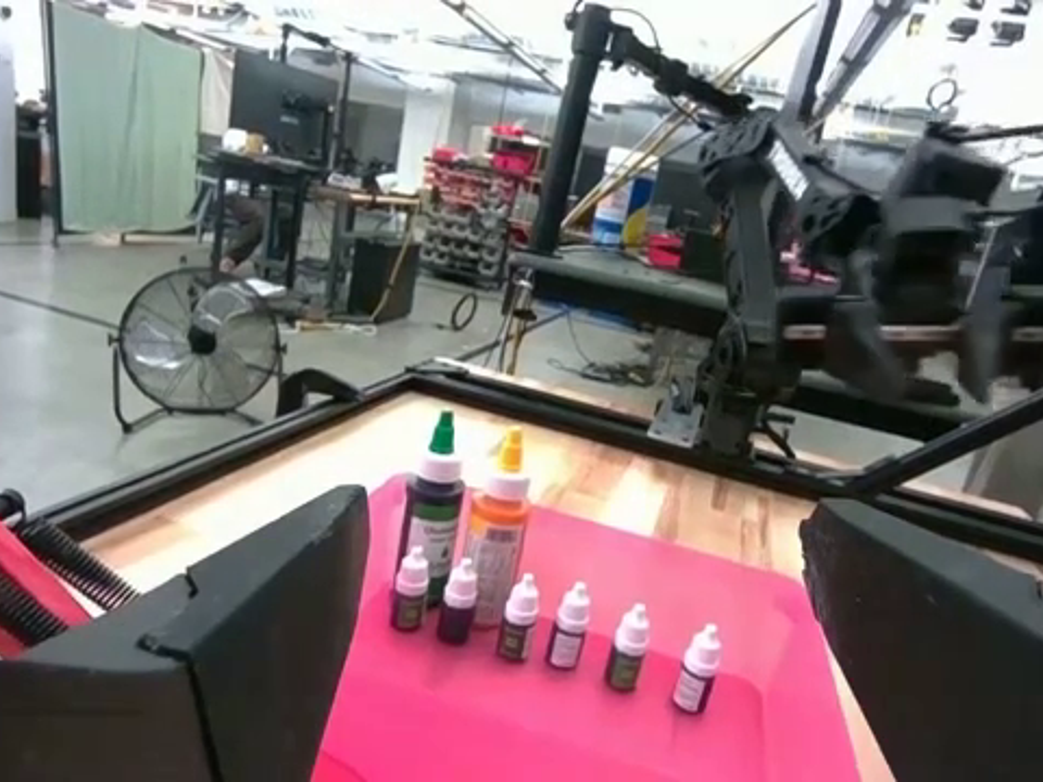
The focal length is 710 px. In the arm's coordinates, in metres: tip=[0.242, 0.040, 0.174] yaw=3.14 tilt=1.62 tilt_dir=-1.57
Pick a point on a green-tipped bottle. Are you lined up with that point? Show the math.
Green-tipped bottle: pixel (433, 485)
Going straight down, the gripper lands: below the picture
Gap right in the picture ~ -0.046 m
Gap up in the picture ~ 0.295 m
Picture right, in the arm's axes = (cos(yaw), sin(yaw)) = (cos(3.14), sin(3.14)) = (-1.000, 0.002)
Picture up, in the arm's axes = (-sin(yaw), cos(yaw)) = (-0.002, -1.000)
Move = gap right * picture right + gap up * picture up = -0.046 * (-1.000, 0.002) + 0.295 * (-0.002, -1.000) = (0.045, -0.295) m
Target = tip + move = (0.242, 0.040) + (0.045, -0.295) = (0.287, -0.255) m
Length of the move = sqrt(0.045**2 + (-0.295)**2) = 0.298 m
Lined up (within 0.02 m)? 0.298 >= 0.02, so no
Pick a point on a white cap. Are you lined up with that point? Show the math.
White cap: pixel (520, 609)
Going straight down, the gripper lands: below the picture
Gap right in the picture ~ 0.018 m
Gap up in the picture ~ 0.262 m
Picture right, in the arm's axes = (cos(yaw), sin(yaw)) = (cos(3.14), sin(3.14)) = (-1.000, 0.002)
Picture up, in the arm's axes = (-sin(yaw), cos(yaw)) = (-0.002, -1.000)
Move = gap right * picture right + gap up * picture up = 0.018 * (-1.000, 0.002) + 0.262 * (-0.002, -1.000) = (-0.019, -0.262) m
Target = tip + move = (0.242, 0.040) + (-0.019, -0.262) = (0.223, -0.222) m
Length of the move = sqrt((-0.019)**2 + (-0.262)**2) = 0.263 m
Lined up (within 0.02 m)? 0.263 >= 0.02, so no
